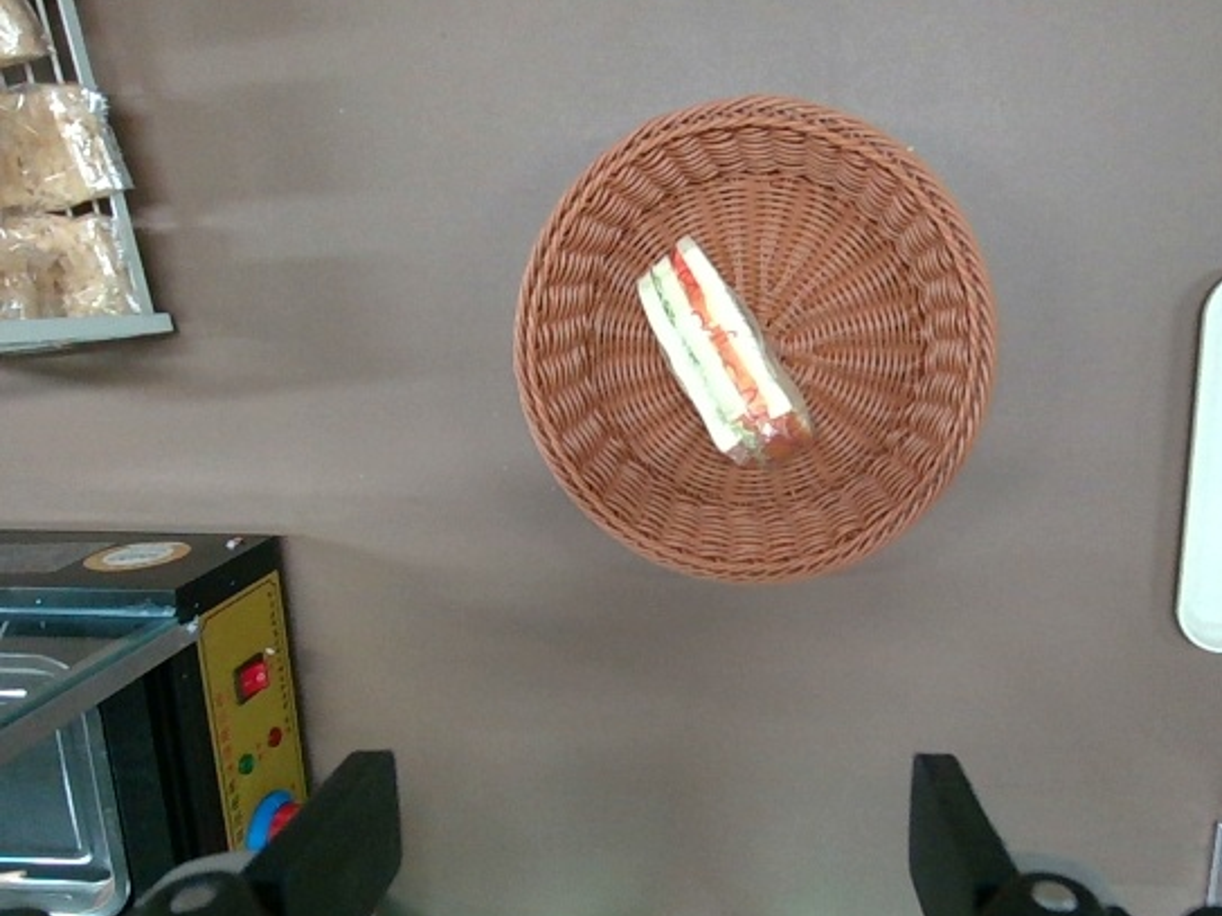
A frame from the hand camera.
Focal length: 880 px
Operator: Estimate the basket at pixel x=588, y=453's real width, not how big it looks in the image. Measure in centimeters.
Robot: About 29.0 cm
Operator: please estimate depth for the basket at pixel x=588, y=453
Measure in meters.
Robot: About 0.570 m
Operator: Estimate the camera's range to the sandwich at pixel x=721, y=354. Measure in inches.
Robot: About 19.1 in
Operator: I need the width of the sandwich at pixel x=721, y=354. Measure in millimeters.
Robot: About 53 mm
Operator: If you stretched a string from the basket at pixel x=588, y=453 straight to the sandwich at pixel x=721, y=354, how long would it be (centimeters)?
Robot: About 13.2 cm
